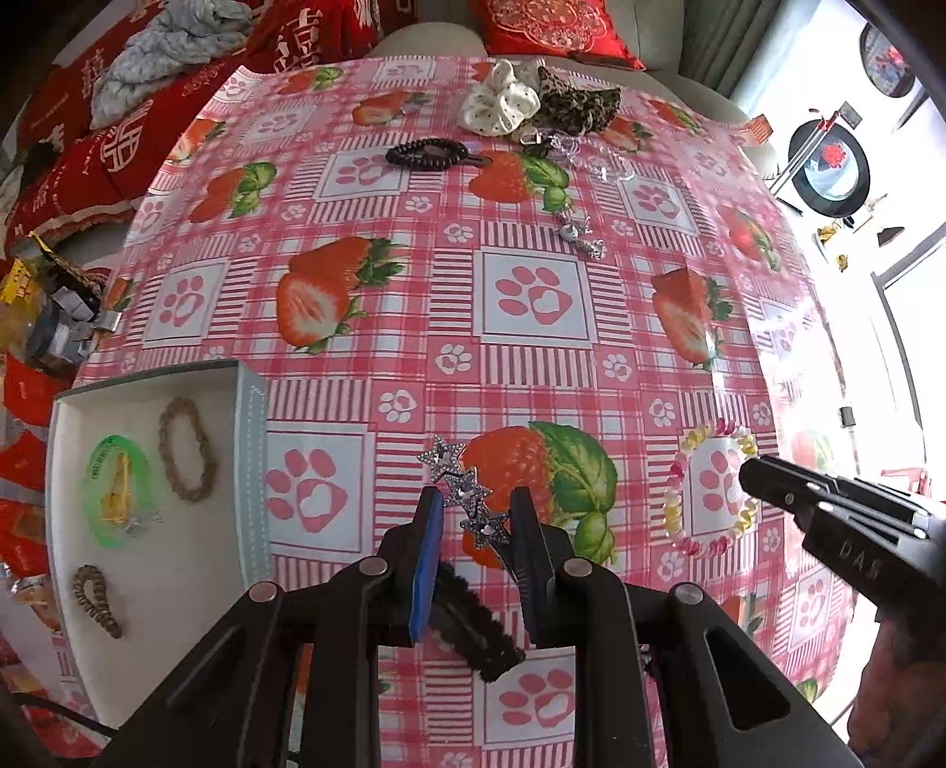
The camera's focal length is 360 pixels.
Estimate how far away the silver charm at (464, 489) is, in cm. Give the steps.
Physical size ≈ 1.7 cm
Edges: (446, 476), (481, 501)
Apparent size = √((481 − 446)² + (501 − 476)²) = 43 px
Depth = focal length × physical size ÷ apparent size = 360 × 1.7 ÷ 43 = 14.2 cm
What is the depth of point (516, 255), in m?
0.228
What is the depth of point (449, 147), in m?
0.245
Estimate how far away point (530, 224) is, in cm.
23.7
